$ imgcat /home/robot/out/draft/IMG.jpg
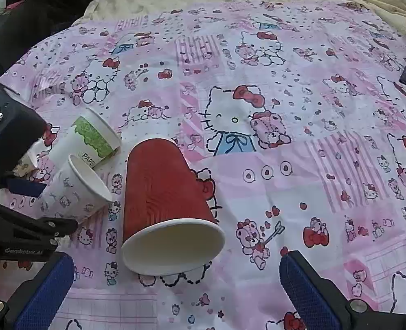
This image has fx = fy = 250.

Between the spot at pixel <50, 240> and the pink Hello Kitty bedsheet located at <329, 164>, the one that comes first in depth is the spot at pixel <50, 240>.
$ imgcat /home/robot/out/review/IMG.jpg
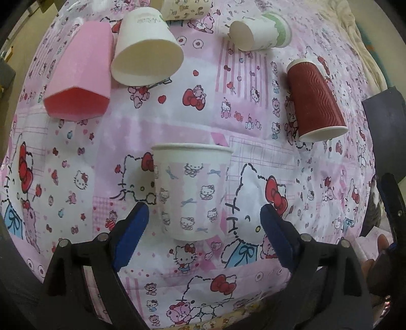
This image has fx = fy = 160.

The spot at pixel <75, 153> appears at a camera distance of 12.1 cm.
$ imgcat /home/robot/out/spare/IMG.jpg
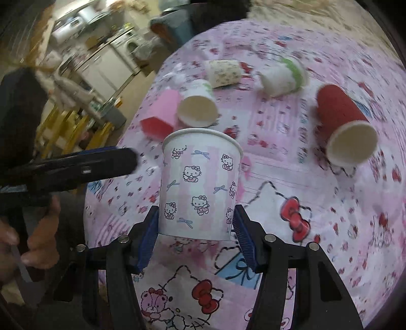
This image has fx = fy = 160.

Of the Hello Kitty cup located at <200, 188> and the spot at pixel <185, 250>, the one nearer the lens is the Hello Kitty cup located at <200, 188>.
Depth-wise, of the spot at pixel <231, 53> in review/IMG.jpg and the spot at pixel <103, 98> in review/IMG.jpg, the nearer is the spot at pixel <103, 98> in review/IMG.jpg.
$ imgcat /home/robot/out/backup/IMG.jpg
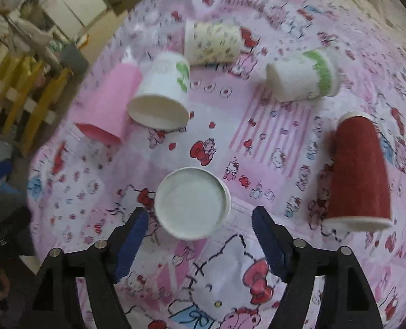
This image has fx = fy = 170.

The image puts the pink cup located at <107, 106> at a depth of 16.0 cm.
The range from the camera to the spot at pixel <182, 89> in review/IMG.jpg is 16.4 cm.
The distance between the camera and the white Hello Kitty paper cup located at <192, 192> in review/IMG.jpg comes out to 10.2 cm.
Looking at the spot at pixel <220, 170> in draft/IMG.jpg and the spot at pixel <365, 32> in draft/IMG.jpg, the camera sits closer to the spot at pixel <220, 170> in draft/IMG.jpg.
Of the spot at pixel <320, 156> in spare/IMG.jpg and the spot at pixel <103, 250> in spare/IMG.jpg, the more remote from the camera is the spot at pixel <320, 156> in spare/IMG.jpg.
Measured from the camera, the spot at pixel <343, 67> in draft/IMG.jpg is 38.9 cm away.
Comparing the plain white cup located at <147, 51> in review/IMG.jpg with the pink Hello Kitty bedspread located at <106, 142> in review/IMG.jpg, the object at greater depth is the pink Hello Kitty bedspread.
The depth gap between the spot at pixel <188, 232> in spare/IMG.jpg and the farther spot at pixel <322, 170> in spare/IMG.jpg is 7.7 cm.
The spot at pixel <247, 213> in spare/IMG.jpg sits 17.9 cm from the camera.
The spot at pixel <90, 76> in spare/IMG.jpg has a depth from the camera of 160.4 cm.
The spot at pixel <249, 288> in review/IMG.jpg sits 17.6 cm from the camera.
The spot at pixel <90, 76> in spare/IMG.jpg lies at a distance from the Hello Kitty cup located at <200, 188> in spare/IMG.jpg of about 256.2 cm.
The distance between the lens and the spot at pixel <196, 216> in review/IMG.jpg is 10.5 cm.
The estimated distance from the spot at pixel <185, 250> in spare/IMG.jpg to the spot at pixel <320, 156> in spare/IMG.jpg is 22.9 cm.
